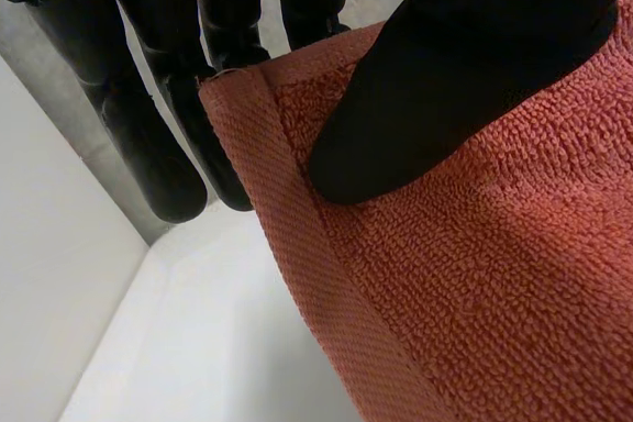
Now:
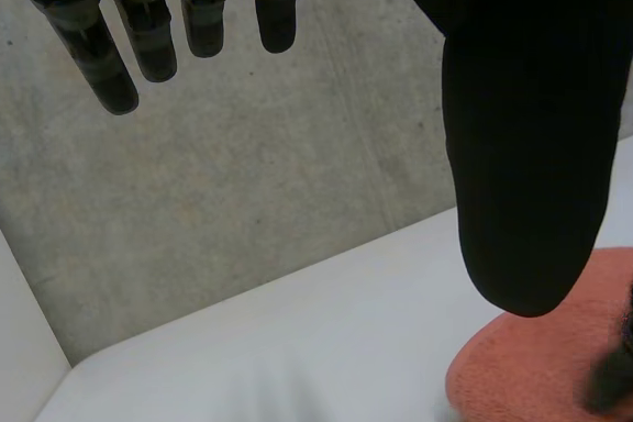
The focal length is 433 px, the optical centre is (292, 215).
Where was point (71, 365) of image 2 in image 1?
[148, 244]
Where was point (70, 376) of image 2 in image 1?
[151, 253]
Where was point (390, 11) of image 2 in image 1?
out of view
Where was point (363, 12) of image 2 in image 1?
out of view
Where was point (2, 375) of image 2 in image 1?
[74, 249]
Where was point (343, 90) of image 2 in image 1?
out of view
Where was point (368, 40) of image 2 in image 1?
out of view
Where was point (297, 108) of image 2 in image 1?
out of view
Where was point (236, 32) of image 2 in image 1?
out of view
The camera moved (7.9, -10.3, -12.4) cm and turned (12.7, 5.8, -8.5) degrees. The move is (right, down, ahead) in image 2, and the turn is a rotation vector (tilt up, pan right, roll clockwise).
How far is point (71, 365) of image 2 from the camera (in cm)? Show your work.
Match in image 1: (148, 244)
Lens distortion: small
Without the rotation = (148, 244) rotated by (-12.7, -5.8, 8.5) degrees = (81, 319)
Parallax in y = 319 - 365 = -46 px
Pixels from centre = 319 - 215 = 104 px
Depth = (focal length * move down - pixels from centre * move ahead) / parallax = (433 * (-10.3) - 104 * (-12.4)) / (-46) = (-4459.9 - (-1289.6)) / (-46) = -3170.3 / (-46) = 68.9 cm
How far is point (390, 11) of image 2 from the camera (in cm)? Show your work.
Match in image 1: out of view, so can't triangulate
Depth ≈ 67.7 cm
